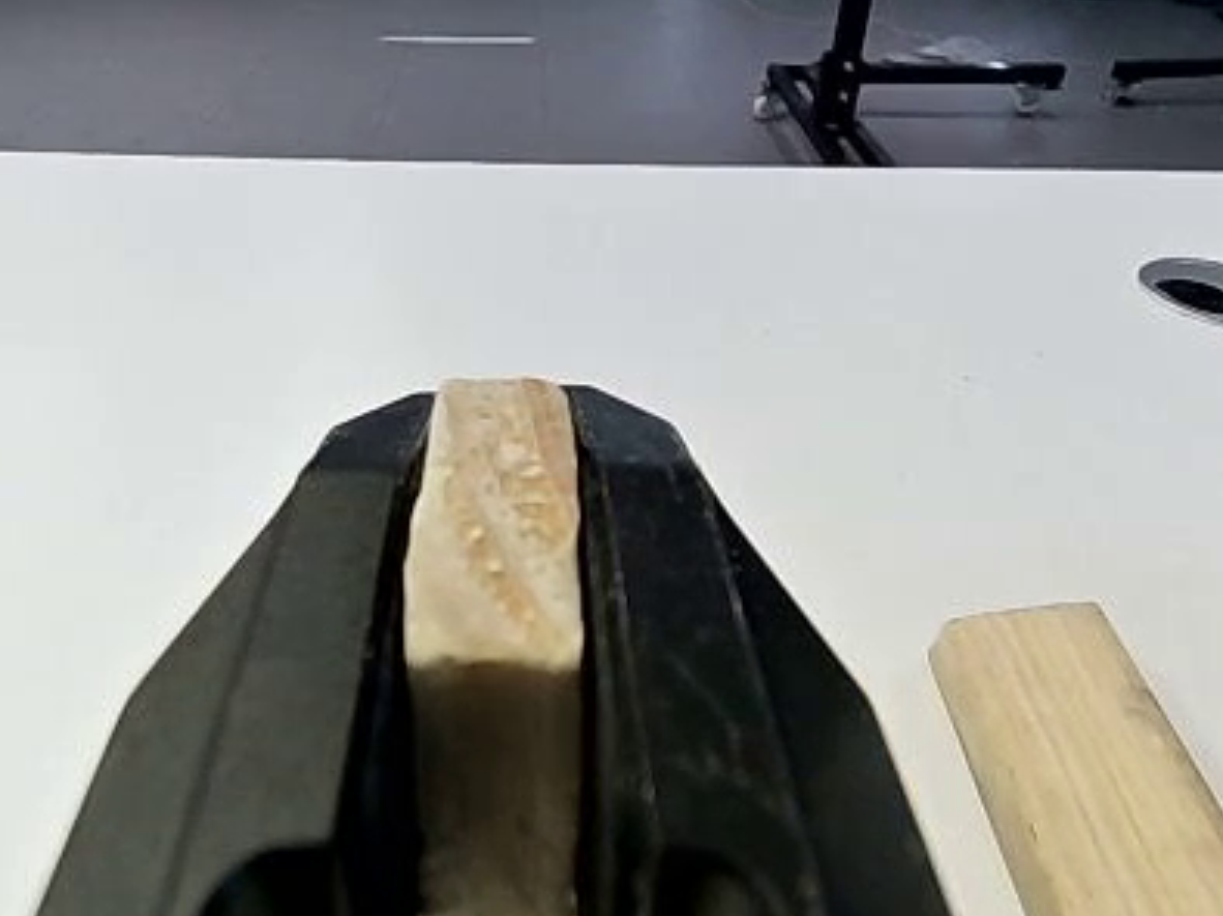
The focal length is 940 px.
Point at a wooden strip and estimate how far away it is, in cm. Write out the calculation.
Position in the image: (1153, 911)
Edges: (1016, 886), (1201, 785)
Span in the image = √((1201 − 1016)² + (886 − 785)²) = 211 px
Actual span ≈ 3.5 cm
Distance = focal length × actual span ÷ span in the image = 940 × 3.5 ÷ 211 = 15.6 cm
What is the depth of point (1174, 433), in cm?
27.6
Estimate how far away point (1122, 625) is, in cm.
21.9
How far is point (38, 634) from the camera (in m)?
0.217
